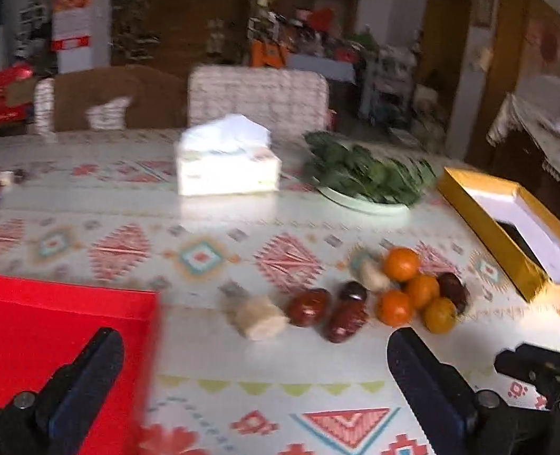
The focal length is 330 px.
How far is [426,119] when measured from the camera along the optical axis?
3227mm

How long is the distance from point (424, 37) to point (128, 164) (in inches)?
157.49

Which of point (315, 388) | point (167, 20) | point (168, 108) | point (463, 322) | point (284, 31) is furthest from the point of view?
point (167, 20)

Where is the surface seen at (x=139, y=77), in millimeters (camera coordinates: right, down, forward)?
(-394, -436, 796)

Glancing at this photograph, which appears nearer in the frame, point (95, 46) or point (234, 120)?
point (234, 120)

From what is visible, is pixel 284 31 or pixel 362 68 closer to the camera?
pixel 284 31

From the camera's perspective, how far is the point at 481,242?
43.0cm

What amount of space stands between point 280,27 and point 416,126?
1.85m

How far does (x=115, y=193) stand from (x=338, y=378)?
38.1cm

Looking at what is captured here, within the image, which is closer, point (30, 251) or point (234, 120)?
point (30, 251)

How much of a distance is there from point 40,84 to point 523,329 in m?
1.25

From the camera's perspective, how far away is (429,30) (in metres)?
3.06

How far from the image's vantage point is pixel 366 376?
0.24 m

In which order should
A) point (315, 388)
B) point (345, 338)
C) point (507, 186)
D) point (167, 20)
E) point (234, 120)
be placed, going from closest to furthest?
point (315, 388) < point (345, 338) < point (234, 120) < point (507, 186) < point (167, 20)

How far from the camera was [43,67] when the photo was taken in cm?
194.3

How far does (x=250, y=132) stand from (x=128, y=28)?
11.707ft

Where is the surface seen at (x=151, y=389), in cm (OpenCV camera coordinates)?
(-9.2, 11.8, 20.1)

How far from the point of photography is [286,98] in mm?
913

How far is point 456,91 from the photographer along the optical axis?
108.35 inches

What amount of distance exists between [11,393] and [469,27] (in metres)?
3.62

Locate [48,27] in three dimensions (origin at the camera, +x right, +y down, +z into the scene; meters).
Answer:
(-1.891, -1.720, 1.808)

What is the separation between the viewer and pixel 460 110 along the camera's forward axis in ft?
8.76

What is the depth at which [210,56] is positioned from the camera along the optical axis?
10.362 ft
